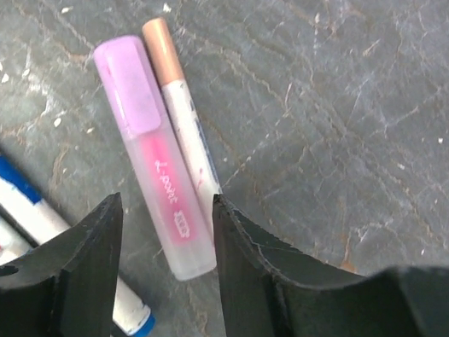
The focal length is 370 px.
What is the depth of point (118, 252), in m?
0.127
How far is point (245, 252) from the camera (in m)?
0.086
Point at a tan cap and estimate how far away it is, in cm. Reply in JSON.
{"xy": [161, 43], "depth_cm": 17.3}
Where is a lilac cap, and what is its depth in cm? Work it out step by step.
Position in the image: (125, 82)
Edges: (113, 38), (147, 131)
Size in pixels = sqrt((147 - 113)^2 + (131 - 38)^2) = 99 px
Actual size: about 4.3 cm
Depth = focal length * actual size / size in pixels = 370 * 4.3 / 99 = 16.1 cm
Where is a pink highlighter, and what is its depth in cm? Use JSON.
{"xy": [161, 176], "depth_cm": 16.9}
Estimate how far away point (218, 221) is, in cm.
12.6
